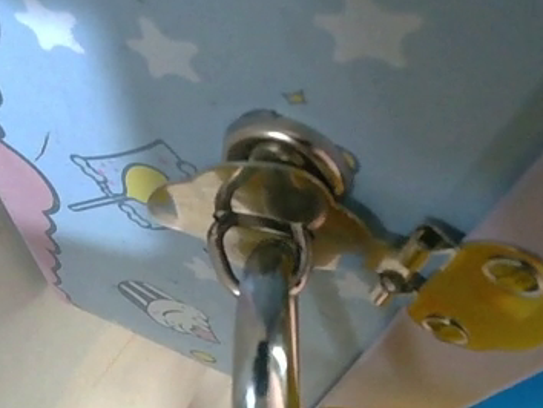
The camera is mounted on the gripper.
So how far away from us is the spot at 13,204 in this picture? No need to be exact.
The depth of the spot at 13,204 is 10 cm.
Which object, the spot at 209,350 or the spot at 510,14, has more distance to the camera?
Between the spot at 510,14 and the spot at 209,350, the one that lies farther from the camera is the spot at 209,350.
Is the spot at 6,388 at a shallower depth than the spot at 286,362? Write 1 for yes and 0 for no.
0
Depth to the spot at 448,289, please. No need to be exact.
The z-distance from the camera to the spot at 448,289 is 7 cm.
